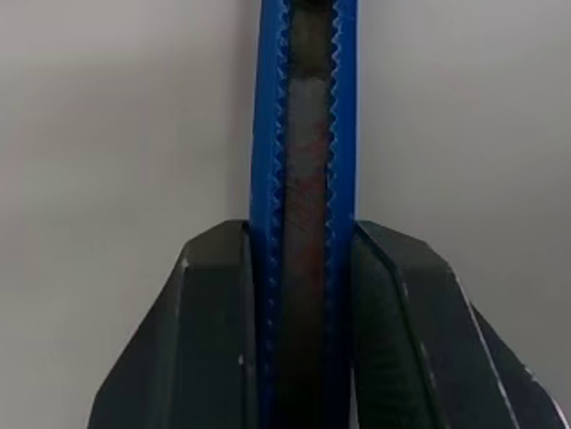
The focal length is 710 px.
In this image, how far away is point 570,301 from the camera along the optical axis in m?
0.096

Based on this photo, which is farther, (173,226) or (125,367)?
(173,226)

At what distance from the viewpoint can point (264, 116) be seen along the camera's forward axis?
0.320ft

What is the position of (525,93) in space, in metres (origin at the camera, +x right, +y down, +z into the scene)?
(0.035, -0.018, 0.104)

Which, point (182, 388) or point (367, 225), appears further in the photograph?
point (367, 225)

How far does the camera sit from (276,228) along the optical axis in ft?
0.308

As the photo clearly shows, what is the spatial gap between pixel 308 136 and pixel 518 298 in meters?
0.036

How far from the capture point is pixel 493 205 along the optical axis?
0.326 ft

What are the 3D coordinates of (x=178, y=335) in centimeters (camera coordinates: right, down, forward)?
(-1.0, 1.2, 6.8)

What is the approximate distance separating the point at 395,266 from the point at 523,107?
0.129 ft

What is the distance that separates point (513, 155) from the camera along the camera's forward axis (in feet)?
0.334

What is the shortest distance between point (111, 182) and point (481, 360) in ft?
0.191

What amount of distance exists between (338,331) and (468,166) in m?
0.031

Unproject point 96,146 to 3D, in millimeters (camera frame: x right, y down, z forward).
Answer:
(-28, -10, 103)

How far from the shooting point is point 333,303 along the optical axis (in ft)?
0.298

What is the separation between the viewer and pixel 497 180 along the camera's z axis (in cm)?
10.0

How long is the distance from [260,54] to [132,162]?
24 millimetres

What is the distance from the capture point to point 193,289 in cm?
7.3

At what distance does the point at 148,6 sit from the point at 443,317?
6.8 cm

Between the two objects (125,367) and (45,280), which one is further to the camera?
(45,280)

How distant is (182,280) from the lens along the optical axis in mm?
75
